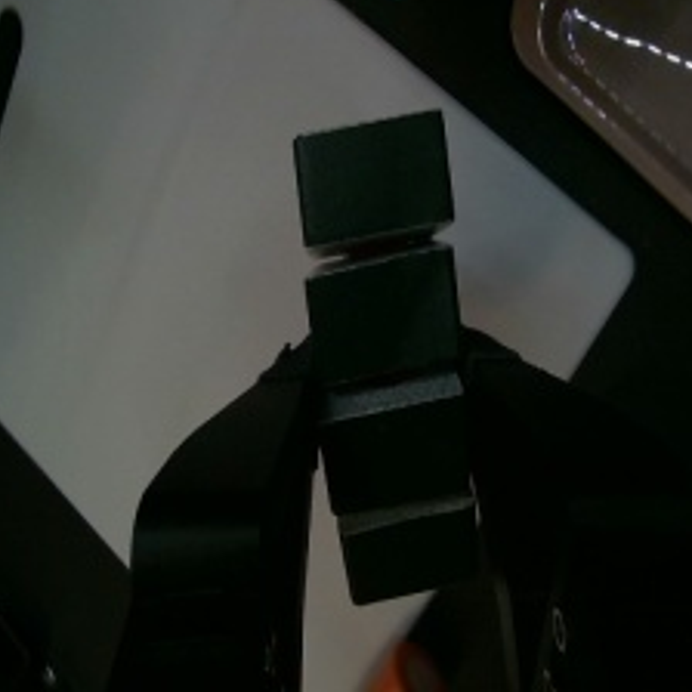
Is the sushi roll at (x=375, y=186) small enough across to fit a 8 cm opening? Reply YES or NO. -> YES
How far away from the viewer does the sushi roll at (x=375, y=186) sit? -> It's about 4.2 in away.
